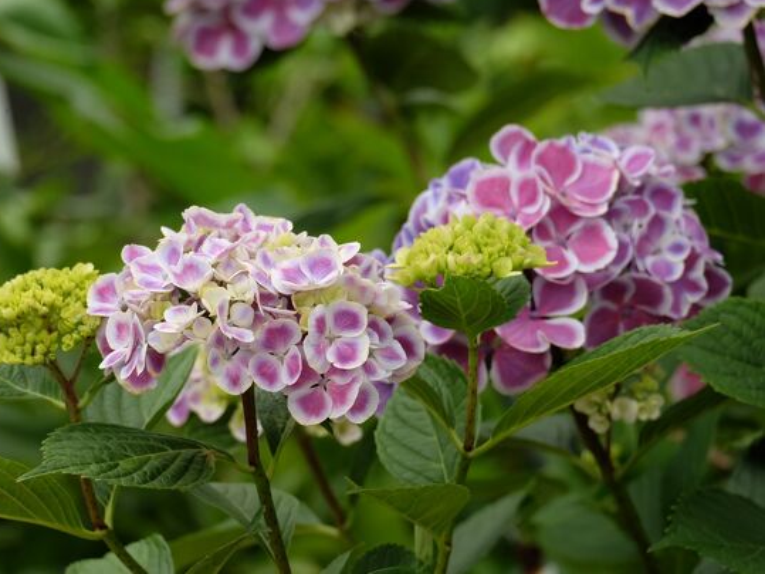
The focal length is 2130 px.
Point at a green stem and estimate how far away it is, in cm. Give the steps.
Pixel: (470, 409)
Edges: (464, 482), (474, 338)
Apparent span = √((474 - 464)² + (482 - 338)²) = 144 px
Physical span ≈ 6.1 cm
Distance = focal length × physical span / apparent span = 2130 × 6.1 / 144 = 90.2 cm
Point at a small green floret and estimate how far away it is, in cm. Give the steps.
Pixel: (467, 252)
Edges: (391, 264), (541, 247)
Apparent span = √((541 - 391)² + (264 - 247)²) = 151 px
Physical span ≈ 6.4 cm
Distance = focal length × physical span / apparent span = 2130 × 6.4 / 151 = 90.3 cm
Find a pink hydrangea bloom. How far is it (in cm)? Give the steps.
Pixel: (586, 245)
Edges: (399, 232), (718, 257)
Apparent span = √((718 - 399)² + (257 - 232)²) = 320 px
Physical span ≈ 15.2 cm
Distance = focal length × physical span / apparent span = 2130 × 15.2 / 320 = 101.2 cm
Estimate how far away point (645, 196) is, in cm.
102.9
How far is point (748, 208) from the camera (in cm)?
112.4
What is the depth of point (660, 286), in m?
1.01
